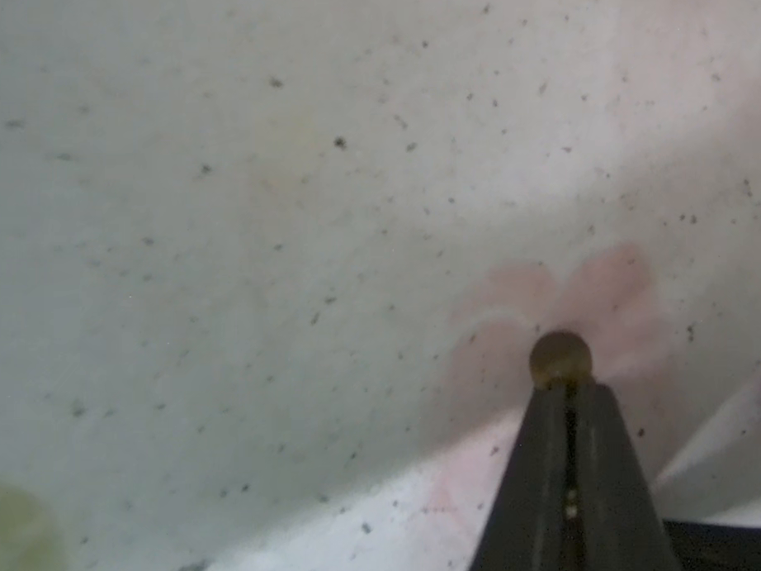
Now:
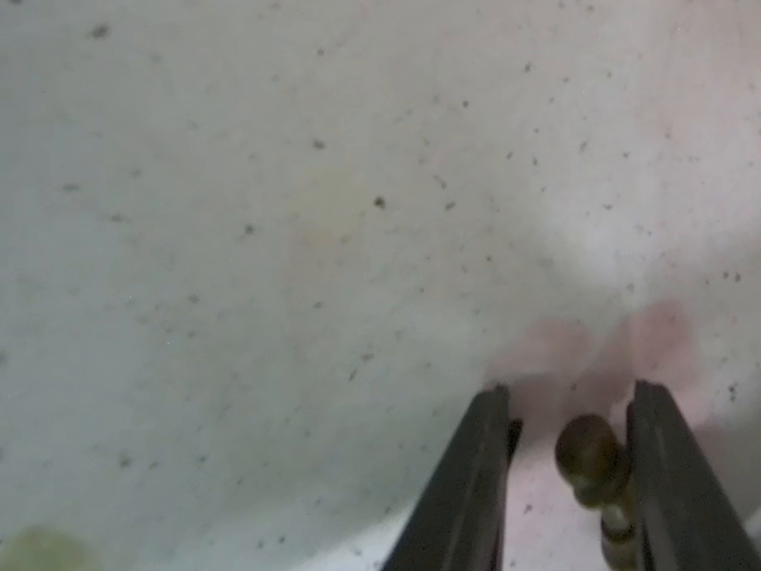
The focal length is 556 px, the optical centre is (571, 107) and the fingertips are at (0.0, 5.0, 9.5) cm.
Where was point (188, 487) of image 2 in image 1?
[146, 436]
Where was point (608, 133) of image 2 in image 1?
[567, 76]
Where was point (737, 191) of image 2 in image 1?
[692, 135]
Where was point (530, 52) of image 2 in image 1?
out of view
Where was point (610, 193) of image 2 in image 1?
[569, 136]
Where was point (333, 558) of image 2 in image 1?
[299, 505]
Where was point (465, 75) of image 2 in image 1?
[423, 15]
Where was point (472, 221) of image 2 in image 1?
[434, 162]
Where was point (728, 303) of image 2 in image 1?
[685, 245]
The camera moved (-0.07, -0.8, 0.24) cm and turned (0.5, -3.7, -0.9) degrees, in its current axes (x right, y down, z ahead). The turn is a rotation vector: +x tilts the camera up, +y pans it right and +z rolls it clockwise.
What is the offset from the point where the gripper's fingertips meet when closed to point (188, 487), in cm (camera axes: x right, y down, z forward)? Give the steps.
Same point in image 1: (146, 436)
Lens distortion: small
Corrected for the turn = (146, 436) rotated by (-0.5, 3.7, 0.9) degrees = (194, 421)
Shift in y = 421 - 487 = -66 px
Pixels from centre = 421 - 107 = 314 px
Depth = (focal length * move down - pixels from centre * move ahead) / shift = (556 * (-0.8) - 314 * 0.24) / (-66) = (-444.8 - 75.36) / (-66) = -520.16 / (-66) = 7.9 cm
Right of the camera: about -5.4 cm
Down from the camera: about 5.1 cm
From the fingertips = (right, down, depth) - fingertips = (-5.4, 5.1, 7.9) - (0.0, 5.0, 9.5) = (-5.4, 0.1, -1.6) cm
Would closing now pinch that exact spot? no
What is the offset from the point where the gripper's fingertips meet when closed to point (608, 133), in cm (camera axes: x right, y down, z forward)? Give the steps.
Same point in image 1: (567, 76)
Lens distortion: small, but non-square pixels can throw off triangulation
Estimated depth: about 9.2 cm
Right of the camera = (x - centre x) * depth / focal length = (608 - 571) * 9.2 / 556 = 0.6 cm
Down from the camera = (y - centre y) * depth / focal length = (133 - 107) * 9.2 / 556 = 0.4 cm
From the fingertips = (right, down, depth) - fingertips = (0.6, 0.4, 9.2) - (0.0, 5.0, 9.5) = (0.6, -4.6, -0.3) cm
Would closing now pinch that exact spot? no
